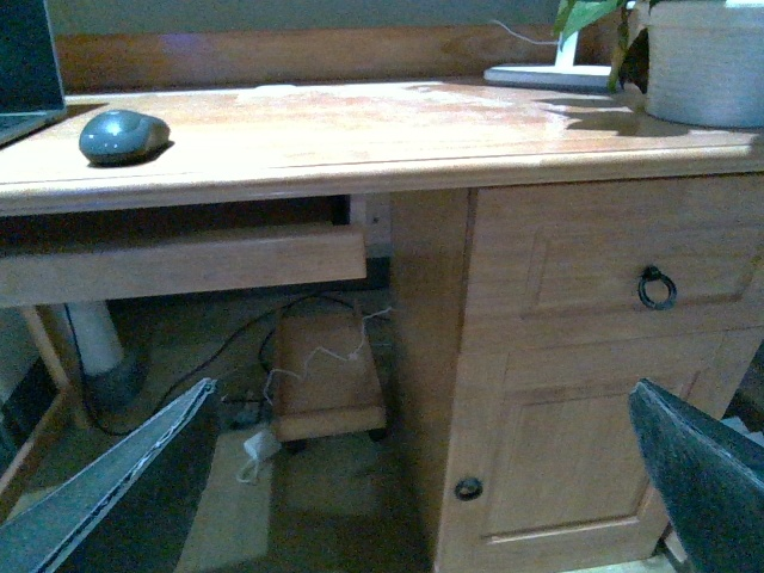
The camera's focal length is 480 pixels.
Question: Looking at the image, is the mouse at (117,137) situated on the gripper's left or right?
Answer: left

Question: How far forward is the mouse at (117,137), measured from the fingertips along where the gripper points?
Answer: 32.5cm

